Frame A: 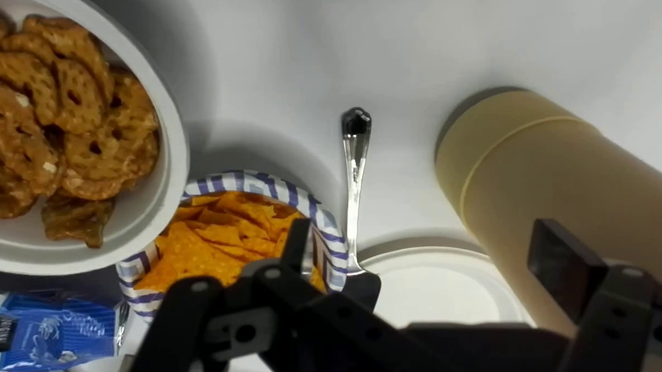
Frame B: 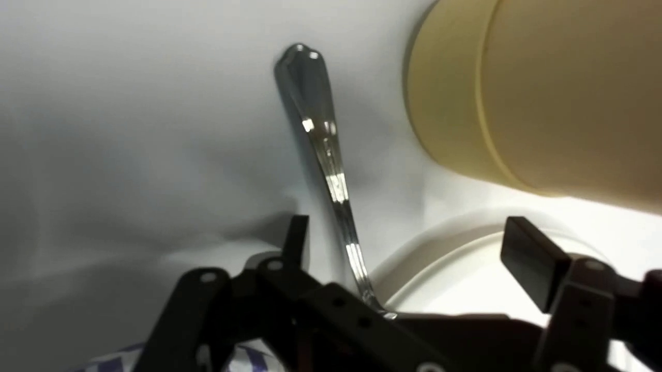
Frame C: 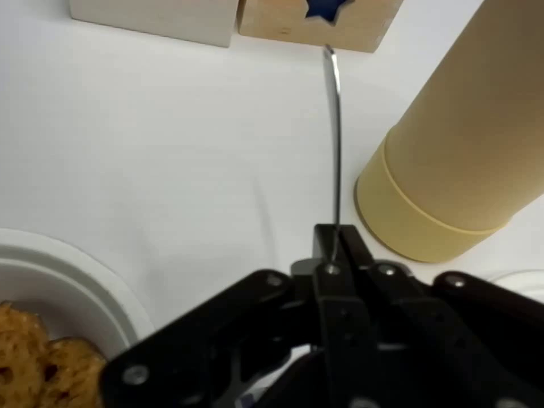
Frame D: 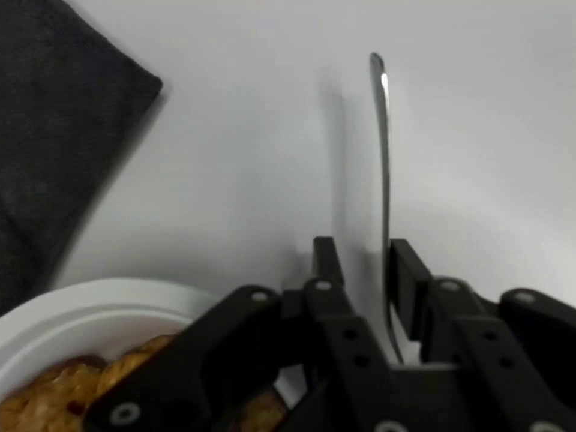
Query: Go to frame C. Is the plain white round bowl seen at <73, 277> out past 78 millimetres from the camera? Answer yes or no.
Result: yes
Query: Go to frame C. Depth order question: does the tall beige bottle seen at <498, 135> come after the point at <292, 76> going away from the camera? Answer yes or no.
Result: no
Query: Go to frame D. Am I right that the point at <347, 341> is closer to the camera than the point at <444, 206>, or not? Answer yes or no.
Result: yes
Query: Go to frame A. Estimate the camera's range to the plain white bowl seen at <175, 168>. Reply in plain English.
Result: The range from the camera to the plain white bowl seen at <175, 168> is 205 millimetres.
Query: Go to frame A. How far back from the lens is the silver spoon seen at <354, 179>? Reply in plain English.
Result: The silver spoon seen at <354, 179> sits 288 millimetres from the camera.
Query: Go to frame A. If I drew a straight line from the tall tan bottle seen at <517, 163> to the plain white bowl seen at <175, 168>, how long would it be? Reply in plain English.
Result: Straight-line distance, the tall tan bottle seen at <517, 163> to the plain white bowl seen at <175, 168>: 170 millimetres.
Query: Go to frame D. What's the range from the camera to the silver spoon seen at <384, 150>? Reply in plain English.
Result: In camera coordinates, the silver spoon seen at <384, 150> has a depth of 200 millimetres.
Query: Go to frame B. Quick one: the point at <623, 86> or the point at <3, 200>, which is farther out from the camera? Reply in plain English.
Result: For the point at <3, 200> versus the point at <623, 86>, the deeper object is the point at <3, 200>.
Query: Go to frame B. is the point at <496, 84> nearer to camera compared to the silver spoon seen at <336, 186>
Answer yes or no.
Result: yes
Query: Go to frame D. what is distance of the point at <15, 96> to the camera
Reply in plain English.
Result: In camera coordinates, the point at <15, 96> has a depth of 176 millimetres.
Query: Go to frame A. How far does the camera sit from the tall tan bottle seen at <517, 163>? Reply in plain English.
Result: The depth of the tall tan bottle seen at <517, 163> is 201 millimetres.
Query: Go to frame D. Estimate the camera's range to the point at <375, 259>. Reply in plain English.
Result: The point at <375, 259> appears at a camera distance of 196 millimetres.
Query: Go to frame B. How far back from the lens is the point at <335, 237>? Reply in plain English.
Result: The distance between the lens and the point at <335, 237> is 175 millimetres.
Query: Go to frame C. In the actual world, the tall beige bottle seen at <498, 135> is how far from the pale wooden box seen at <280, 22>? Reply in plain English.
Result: The tall beige bottle seen at <498, 135> and the pale wooden box seen at <280, 22> sit about 242 millimetres from each other.
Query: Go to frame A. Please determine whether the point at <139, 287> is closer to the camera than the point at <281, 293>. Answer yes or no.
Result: no
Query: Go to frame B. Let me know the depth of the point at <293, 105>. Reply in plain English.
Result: The point at <293, 105> sits 157 millimetres from the camera.
